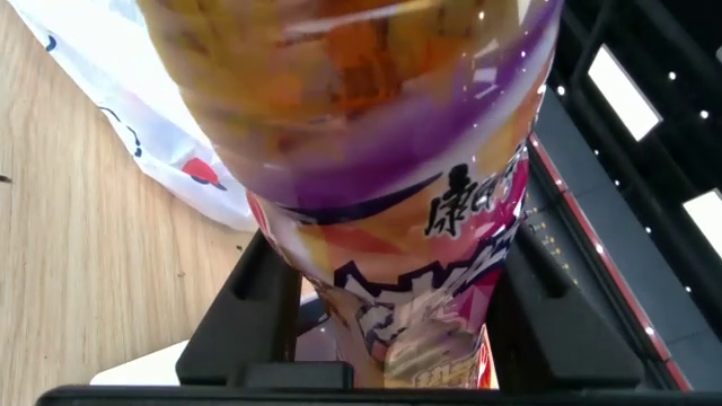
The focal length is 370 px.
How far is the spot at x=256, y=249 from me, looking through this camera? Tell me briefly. About 3.6 inches.
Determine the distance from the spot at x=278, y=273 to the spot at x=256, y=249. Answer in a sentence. It comes to 0.4 inches.
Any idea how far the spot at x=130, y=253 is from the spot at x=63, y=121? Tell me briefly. Somewhere around 2.6 inches.
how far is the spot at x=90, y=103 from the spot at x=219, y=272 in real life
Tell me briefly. Best guess: 4.4 inches.
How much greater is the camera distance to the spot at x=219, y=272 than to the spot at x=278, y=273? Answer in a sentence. That's about 5.3 inches.
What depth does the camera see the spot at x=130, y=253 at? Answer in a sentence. That's 6.6 inches.
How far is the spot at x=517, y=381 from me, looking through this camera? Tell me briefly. 3.0 inches from the camera.
